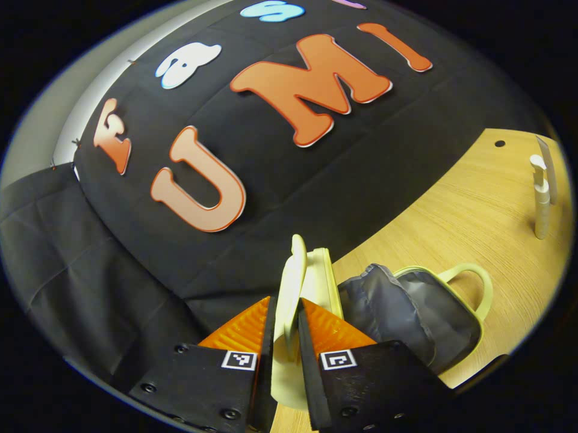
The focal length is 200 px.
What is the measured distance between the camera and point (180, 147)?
0.481 m

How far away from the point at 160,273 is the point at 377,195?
36.19 inches

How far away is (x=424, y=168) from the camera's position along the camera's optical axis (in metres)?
0.545

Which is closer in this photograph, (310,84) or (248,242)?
(310,84)

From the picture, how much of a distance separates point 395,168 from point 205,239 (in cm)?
70.1

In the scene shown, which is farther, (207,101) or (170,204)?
(170,204)

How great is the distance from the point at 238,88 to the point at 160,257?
29.32 inches

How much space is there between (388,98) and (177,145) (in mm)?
690

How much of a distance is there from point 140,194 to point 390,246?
2.870 ft

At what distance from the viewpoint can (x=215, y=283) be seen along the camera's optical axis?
0.681 meters

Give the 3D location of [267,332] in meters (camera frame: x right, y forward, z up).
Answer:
(-0.011, 0.084, -0.070)

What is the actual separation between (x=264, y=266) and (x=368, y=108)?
0.697 metres

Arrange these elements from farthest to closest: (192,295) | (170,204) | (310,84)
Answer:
(192,295), (170,204), (310,84)

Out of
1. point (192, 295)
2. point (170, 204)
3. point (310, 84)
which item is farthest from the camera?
point (192, 295)

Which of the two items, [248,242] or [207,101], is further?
[248,242]

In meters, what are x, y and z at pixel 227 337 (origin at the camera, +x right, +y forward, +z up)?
(-0.031, 0.077, -0.070)

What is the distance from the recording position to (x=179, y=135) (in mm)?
467

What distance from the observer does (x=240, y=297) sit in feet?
2.351

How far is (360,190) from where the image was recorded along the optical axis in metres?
0.576

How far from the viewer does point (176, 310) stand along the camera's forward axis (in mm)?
622

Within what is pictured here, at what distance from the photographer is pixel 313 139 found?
1.624 feet

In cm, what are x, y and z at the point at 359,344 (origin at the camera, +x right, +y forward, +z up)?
(3.7, 7.3, -7.3)

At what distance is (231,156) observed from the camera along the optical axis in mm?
508
